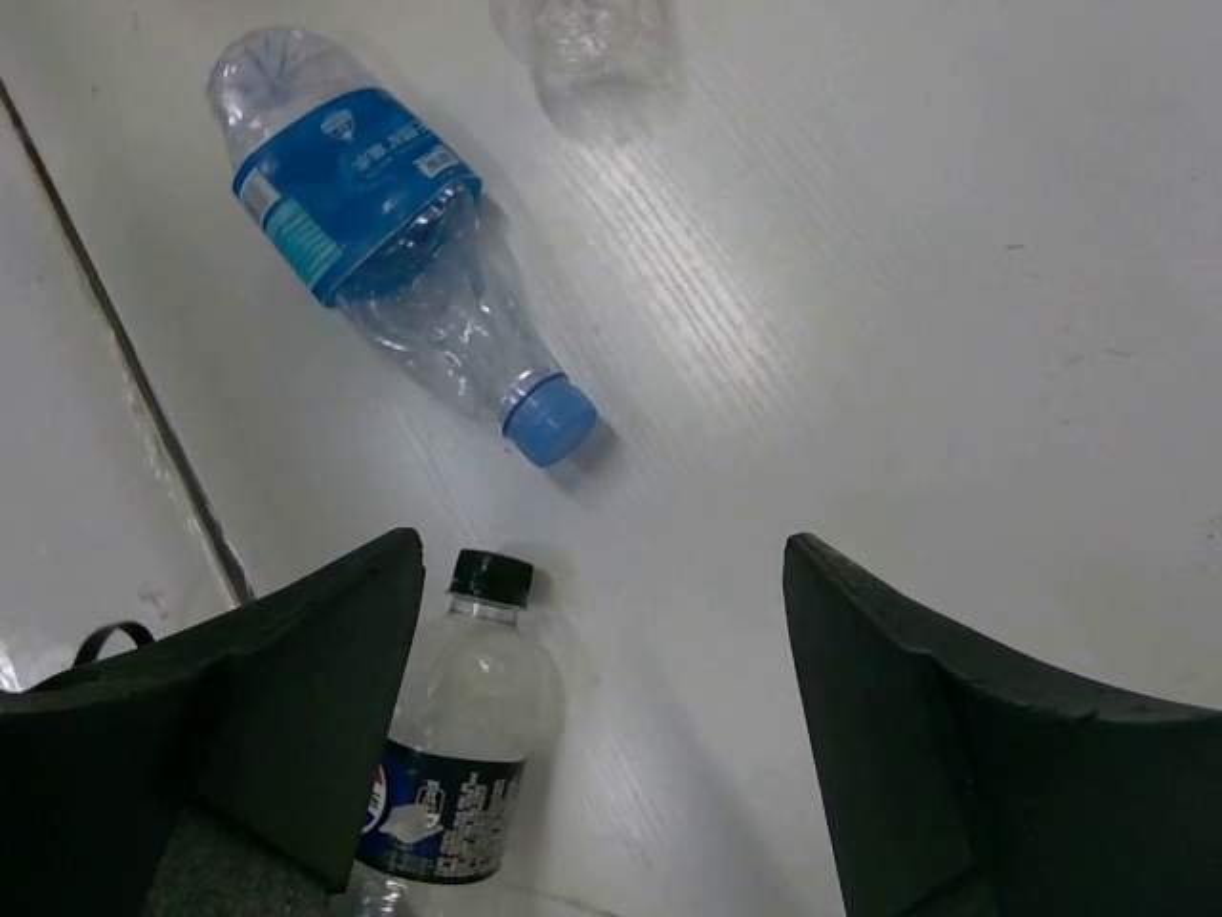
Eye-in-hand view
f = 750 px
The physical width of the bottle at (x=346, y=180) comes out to 7.7 cm.
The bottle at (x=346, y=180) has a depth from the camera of 29.9 cm.
